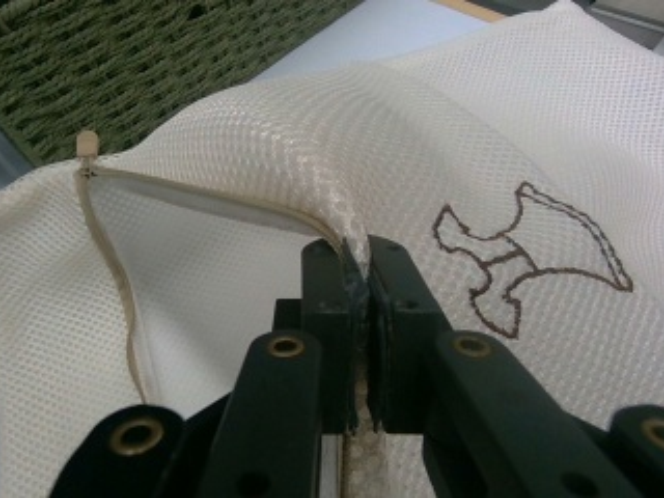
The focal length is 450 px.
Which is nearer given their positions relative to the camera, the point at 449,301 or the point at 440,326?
the point at 440,326

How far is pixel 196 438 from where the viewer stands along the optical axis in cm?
6.2

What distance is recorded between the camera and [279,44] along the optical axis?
36.1 centimetres

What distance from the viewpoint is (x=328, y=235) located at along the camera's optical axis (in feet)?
0.390

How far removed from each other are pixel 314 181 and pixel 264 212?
0.109ft

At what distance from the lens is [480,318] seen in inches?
7.13

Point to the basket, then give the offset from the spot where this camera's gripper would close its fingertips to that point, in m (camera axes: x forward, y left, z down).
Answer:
[113, 63], offset (0.158, 0.139, -0.121)

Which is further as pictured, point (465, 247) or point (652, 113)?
point (652, 113)

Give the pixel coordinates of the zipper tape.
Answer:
(117, 281)

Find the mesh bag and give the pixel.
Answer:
(455, 133)

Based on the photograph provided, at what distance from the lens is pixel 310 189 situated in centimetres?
12.6

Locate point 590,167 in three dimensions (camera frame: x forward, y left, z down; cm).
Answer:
(28.8, -16.1, -5.1)

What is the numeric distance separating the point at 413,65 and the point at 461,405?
0.295 m

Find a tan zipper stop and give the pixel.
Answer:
[88,144]

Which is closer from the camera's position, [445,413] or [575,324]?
[445,413]

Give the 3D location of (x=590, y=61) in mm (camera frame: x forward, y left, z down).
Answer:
(318, -179, -130)

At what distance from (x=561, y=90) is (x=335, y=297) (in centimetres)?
30.1

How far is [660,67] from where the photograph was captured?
0.309 meters

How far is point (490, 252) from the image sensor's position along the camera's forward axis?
0.195 metres

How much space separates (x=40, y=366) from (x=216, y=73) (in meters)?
0.227

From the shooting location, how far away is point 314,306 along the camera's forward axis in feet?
0.272
